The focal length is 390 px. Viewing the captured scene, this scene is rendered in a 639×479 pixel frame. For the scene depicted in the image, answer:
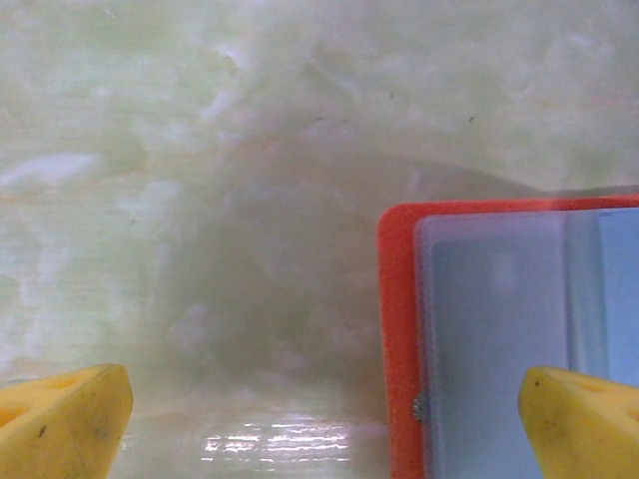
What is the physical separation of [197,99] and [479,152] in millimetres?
93

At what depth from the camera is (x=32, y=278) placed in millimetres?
112

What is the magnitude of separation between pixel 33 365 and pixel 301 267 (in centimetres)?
8.3

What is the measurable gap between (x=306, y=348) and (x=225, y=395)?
0.093 ft

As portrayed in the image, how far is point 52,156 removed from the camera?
11.3 centimetres

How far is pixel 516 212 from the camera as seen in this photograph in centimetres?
12.6

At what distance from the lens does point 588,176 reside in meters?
0.136

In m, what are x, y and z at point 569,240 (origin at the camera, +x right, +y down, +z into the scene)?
(0.083, 0.001, 0.128)

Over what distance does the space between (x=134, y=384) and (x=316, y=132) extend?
95mm

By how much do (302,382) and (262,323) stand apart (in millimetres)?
23

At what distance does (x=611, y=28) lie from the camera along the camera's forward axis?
13.7cm

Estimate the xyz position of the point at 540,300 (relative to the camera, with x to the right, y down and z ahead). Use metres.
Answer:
(0.071, 0.020, 0.126)

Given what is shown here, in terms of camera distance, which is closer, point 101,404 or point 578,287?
point 101,404

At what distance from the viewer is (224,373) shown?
0.120m

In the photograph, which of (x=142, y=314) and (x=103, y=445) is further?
(x=142, y=314)

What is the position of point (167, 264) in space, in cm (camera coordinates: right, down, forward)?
(-4.6, 0.8, 11.8)

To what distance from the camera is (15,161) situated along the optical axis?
11.2cm

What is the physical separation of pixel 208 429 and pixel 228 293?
0.042 meters

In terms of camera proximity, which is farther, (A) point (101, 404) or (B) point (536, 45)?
(B) point (536, 45)

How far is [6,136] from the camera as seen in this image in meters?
0.111

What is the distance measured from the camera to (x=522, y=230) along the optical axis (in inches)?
4.91
